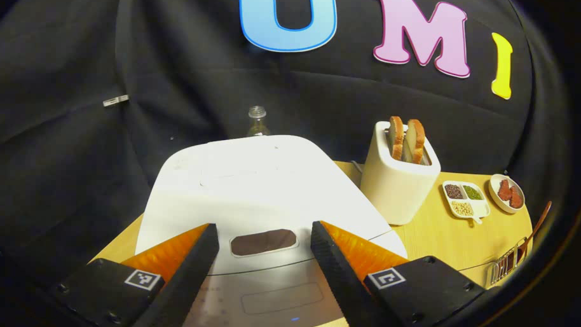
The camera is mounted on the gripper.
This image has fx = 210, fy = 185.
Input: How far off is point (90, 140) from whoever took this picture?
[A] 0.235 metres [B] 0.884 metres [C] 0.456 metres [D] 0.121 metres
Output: [C] 0.456 metres
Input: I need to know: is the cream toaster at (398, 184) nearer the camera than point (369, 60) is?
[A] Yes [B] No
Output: [A] Yes
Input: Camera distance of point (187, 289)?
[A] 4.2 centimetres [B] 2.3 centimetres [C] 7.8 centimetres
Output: [C] 7.8 centimetres
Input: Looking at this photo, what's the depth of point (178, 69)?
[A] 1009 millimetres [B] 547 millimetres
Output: [B] 547 millimetres
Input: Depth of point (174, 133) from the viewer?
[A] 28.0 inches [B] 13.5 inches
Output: [A] 28.0 inches
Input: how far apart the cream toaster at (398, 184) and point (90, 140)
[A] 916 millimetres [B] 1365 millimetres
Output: [A] 916 millimetres
